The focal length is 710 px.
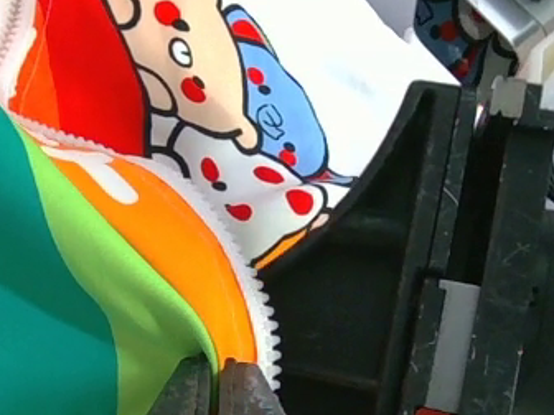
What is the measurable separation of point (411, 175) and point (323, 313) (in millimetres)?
40

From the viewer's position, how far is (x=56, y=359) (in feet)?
0.45

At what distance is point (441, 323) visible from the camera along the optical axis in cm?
15.4

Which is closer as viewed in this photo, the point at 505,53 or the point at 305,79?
the point at 505,53

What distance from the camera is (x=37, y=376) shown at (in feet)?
0.44

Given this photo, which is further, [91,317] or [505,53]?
[505,53]

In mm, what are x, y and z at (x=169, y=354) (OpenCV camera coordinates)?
(-21, 29, 137)

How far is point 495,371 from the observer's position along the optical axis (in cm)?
14.7

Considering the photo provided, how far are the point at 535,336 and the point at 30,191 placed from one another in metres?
0.11

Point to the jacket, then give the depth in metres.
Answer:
(183, 274), 0.141 metres

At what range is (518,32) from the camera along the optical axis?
19.1cm

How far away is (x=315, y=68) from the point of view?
374 millimetres

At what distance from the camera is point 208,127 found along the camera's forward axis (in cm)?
29.8

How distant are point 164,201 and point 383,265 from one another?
0.191ft

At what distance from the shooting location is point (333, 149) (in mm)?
343

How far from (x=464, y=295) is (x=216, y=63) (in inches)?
7.71

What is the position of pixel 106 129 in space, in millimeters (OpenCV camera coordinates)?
(-62, -28, 259)

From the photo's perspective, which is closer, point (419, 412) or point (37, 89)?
point (419, 412)
